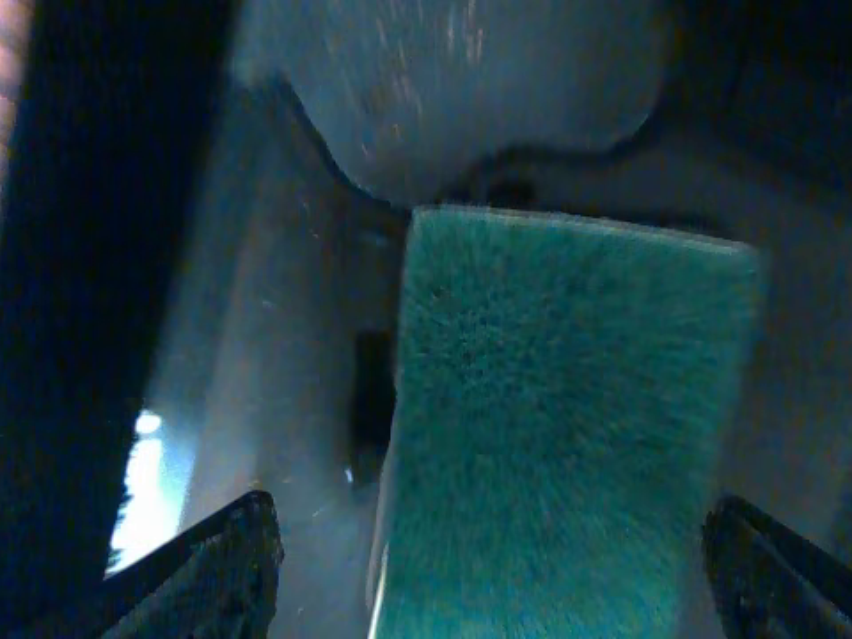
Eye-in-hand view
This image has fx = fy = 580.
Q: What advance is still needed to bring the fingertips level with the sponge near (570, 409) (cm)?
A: 0.8 cm
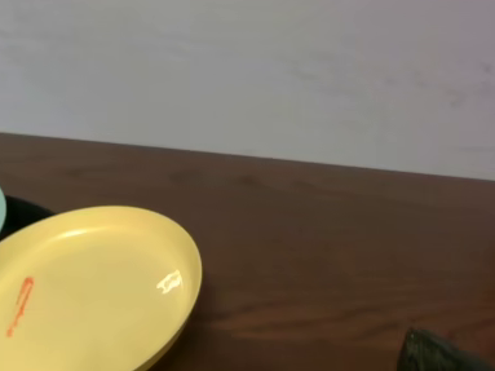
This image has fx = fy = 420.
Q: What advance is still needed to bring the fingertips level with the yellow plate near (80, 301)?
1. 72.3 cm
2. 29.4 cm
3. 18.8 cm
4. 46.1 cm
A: 3
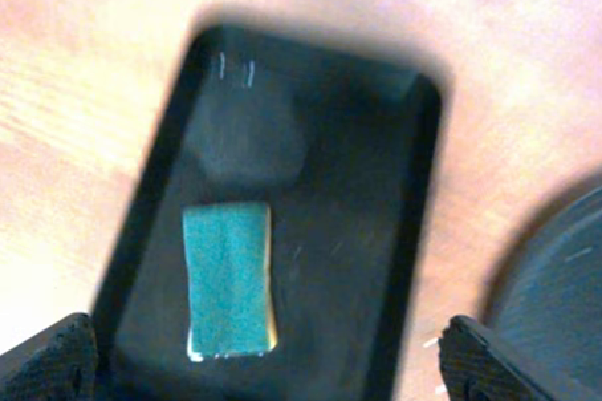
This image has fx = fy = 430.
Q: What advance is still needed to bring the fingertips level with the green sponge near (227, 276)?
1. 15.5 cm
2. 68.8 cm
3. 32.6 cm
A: 1
